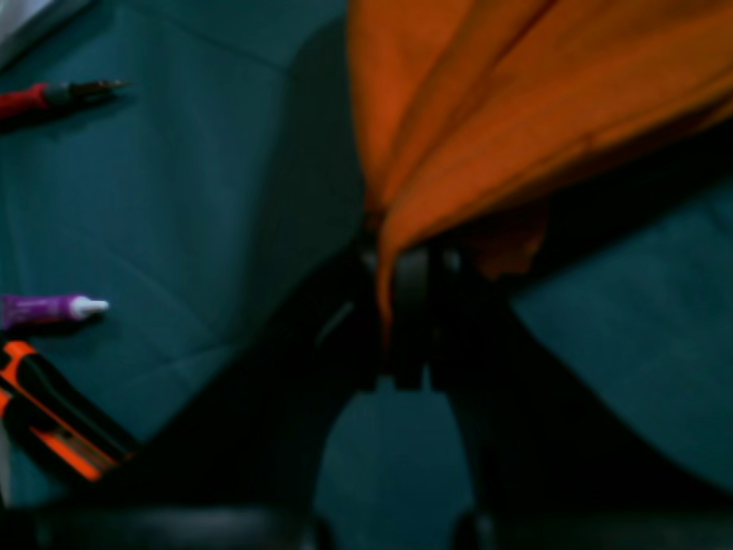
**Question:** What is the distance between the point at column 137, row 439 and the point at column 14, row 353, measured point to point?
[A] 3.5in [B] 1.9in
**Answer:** A

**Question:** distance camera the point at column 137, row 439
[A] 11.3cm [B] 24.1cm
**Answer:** B

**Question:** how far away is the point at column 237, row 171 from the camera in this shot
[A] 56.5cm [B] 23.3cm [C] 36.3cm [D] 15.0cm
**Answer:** B

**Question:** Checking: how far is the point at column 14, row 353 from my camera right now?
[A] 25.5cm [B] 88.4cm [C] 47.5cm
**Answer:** A

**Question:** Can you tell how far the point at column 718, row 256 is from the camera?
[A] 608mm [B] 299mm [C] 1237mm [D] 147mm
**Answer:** D

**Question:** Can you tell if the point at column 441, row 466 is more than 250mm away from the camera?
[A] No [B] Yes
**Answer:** A

